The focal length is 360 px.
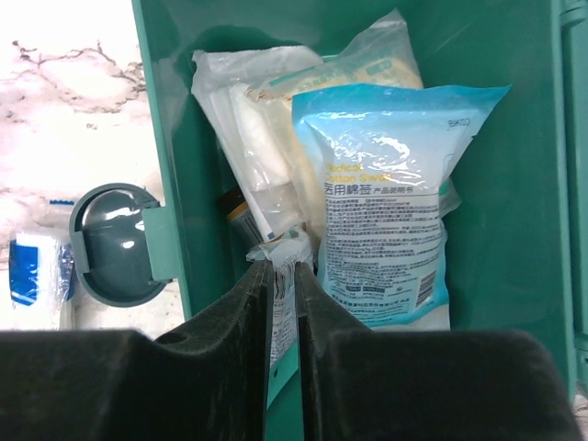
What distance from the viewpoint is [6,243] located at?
0.809 feet

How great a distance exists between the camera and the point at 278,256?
5.70 inches

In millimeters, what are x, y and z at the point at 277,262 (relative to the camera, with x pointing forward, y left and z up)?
(142, 7, -15)

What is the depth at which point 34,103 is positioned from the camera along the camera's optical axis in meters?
0.239

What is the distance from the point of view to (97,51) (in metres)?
0.240

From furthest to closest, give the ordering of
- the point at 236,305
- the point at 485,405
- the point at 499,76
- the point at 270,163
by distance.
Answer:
the point at 270,163
the point at 499,76
the point at 236,305
the point at 485,405

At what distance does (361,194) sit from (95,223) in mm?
117

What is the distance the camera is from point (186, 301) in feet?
0.441

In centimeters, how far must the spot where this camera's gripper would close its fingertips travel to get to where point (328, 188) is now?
5.1

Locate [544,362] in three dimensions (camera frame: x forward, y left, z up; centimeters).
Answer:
(3.2, -2.2, -1.3)

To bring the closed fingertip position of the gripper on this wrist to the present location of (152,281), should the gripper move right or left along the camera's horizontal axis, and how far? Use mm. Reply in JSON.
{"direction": "left", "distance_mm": 52}

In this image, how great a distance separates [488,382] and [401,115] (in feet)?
0.504

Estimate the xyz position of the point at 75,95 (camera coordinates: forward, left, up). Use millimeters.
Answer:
(241, 150, 87)

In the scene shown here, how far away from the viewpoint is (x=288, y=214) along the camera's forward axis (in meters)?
0.200

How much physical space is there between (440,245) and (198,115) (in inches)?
6.14

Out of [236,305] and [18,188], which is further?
[18,188]

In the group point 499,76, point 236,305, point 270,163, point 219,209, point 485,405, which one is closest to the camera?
point 485,405

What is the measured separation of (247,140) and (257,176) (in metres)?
0.020

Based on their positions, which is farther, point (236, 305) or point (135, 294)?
point (135, 294)

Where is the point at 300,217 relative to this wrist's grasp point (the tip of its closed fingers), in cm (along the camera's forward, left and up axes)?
(5.3, -0.8, 2.3)

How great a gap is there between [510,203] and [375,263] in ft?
0.232

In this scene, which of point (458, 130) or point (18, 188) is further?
point (18, 188)

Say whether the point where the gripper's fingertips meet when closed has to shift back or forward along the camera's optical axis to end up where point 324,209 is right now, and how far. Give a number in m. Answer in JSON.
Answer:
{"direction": "forward", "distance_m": 0.043}

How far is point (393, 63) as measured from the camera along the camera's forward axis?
19.3 cm

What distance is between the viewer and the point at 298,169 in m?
0.198

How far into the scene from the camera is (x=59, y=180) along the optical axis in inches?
9.65

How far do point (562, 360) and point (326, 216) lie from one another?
4.79 inches
